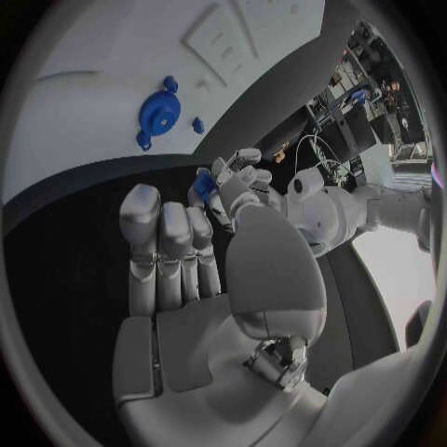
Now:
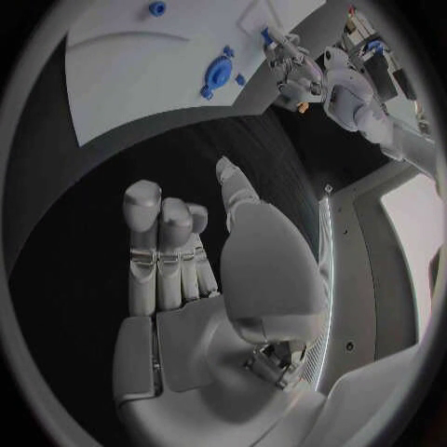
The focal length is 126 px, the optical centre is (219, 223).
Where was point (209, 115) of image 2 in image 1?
[159, 163]
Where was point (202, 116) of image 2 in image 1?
[150, 166]
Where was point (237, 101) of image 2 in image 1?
[199, 149]
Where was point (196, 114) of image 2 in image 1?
[140, 163]
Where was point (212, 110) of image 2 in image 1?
[164, 158]
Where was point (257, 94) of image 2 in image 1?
[226, 142]
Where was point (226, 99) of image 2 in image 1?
[182, 146]
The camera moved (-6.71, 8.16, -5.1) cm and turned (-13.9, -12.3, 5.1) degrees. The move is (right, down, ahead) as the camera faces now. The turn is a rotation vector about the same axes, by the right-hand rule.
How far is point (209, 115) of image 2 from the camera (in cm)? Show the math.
Match in image 1: (159, 163)
Lens distortion: too large to triangulate
Depth ≈ 30.7 cm
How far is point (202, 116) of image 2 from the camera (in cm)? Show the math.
Match in image 1: (150, 166)
Lens distortion: too large to triangulate
Depth ≈ 29.2 cm
